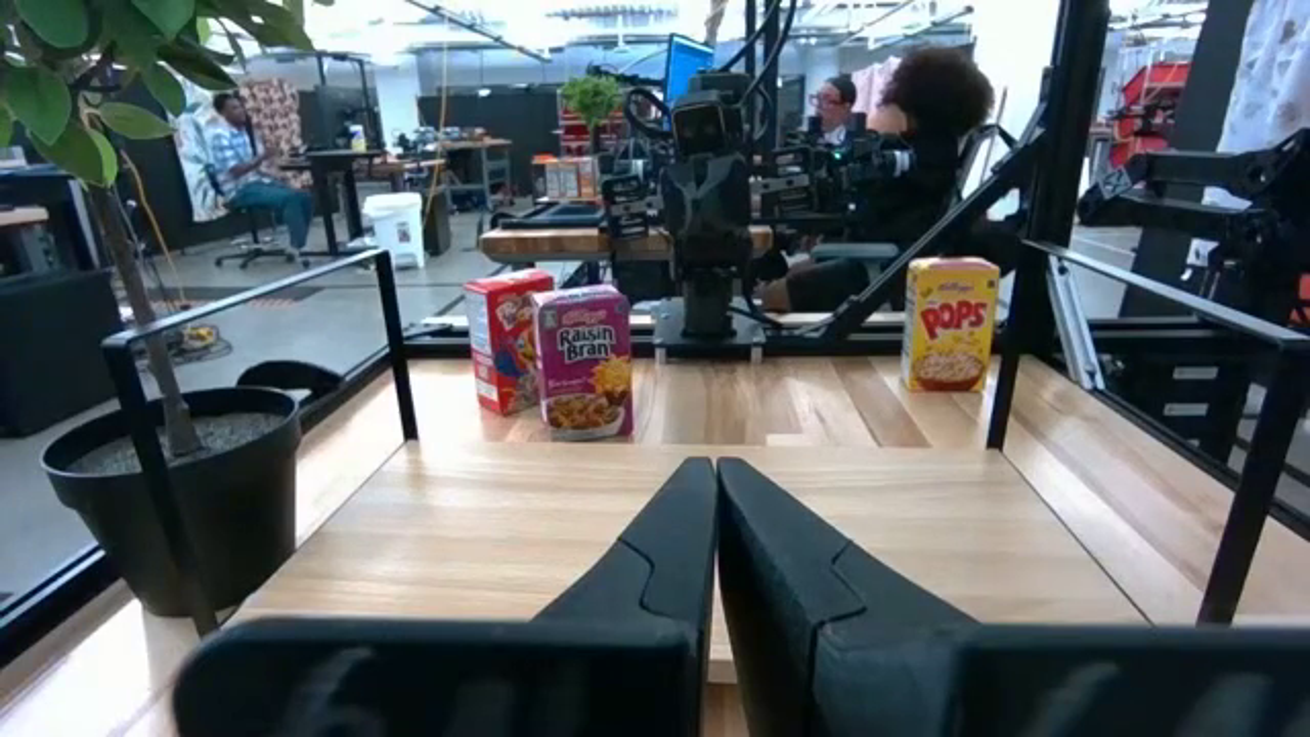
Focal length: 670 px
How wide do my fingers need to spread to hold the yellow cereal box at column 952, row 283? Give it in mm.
79 mm.

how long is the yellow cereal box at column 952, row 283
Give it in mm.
125 mm.

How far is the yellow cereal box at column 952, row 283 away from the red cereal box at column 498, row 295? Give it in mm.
409 mm.

